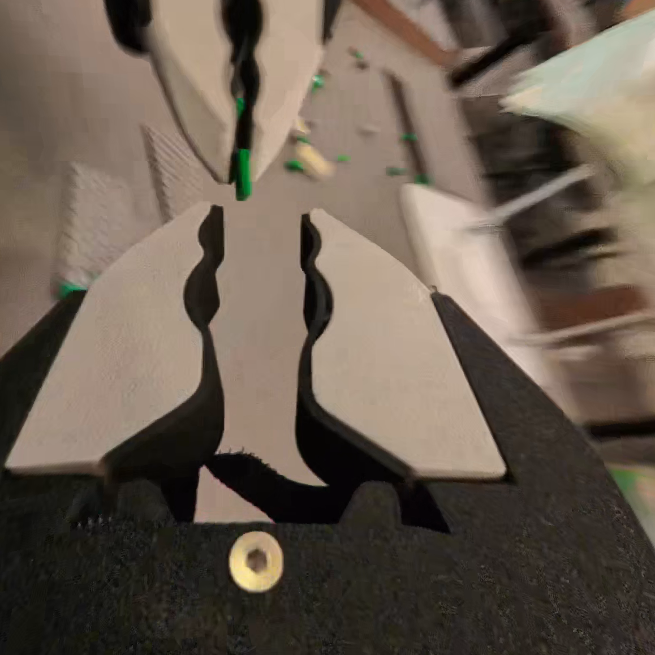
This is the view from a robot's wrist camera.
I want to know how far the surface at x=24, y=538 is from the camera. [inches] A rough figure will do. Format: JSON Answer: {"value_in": 2}
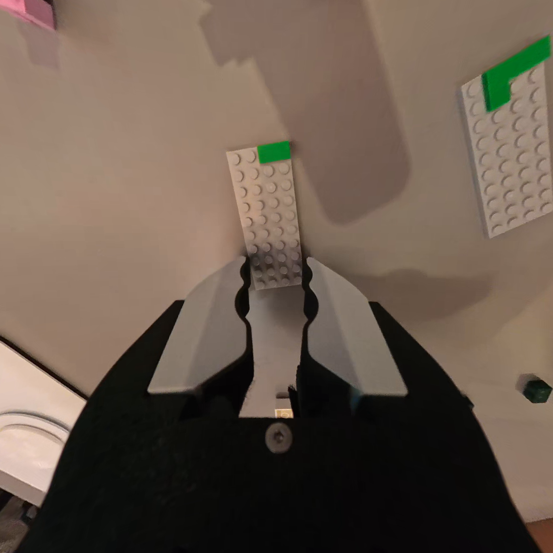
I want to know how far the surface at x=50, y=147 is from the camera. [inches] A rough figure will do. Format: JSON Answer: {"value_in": 5}
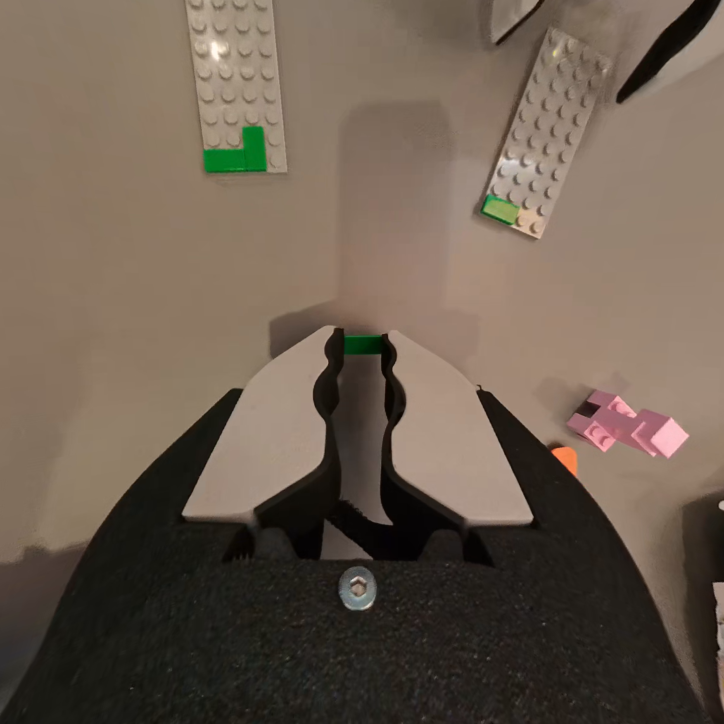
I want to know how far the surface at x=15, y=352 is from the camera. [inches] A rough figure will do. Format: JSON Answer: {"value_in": 5}
